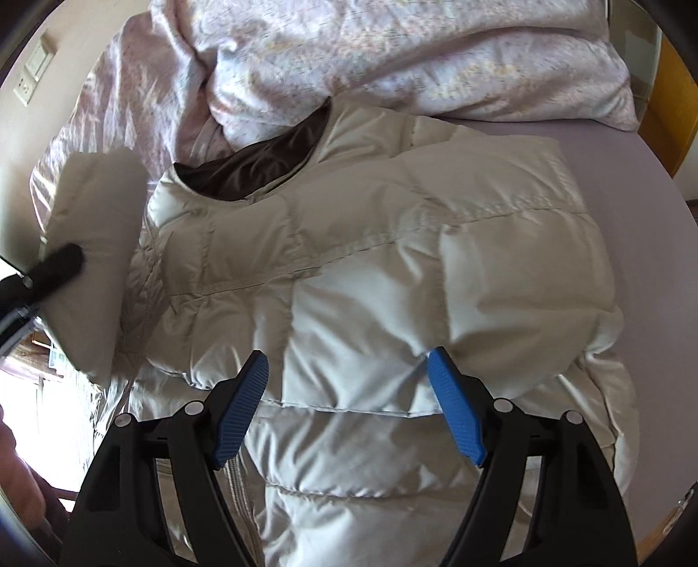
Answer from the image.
In camera coordinates, the surface at column 362, row 396 has a depth of thirteen centimetres.
In the comparison between the surface at column 420, row 69 and the surface at column 432, row 345, the closer to the camera is the surface at column 432, row 345.
The camera sees the surface at column 262, row 266 at a depth of eighteen centimetres.
The 3D distance between the surface at column 262, row 266 and the surface at column 420, row 69 comes to twenty-four centimetres.
The camera is separated from the surface at column 510, row 481 by four centimetres.
Measured point to point, the surface at column 362, row 396 and the surface at column 510, row 481 are nine centimetres apart.
